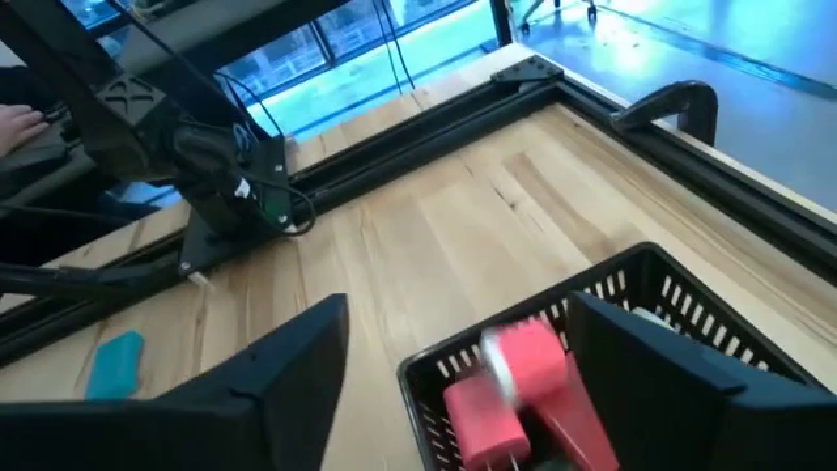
remaining fingertip advance to the blue block:
20 centimetres
the blue block left/right of gripper:
left
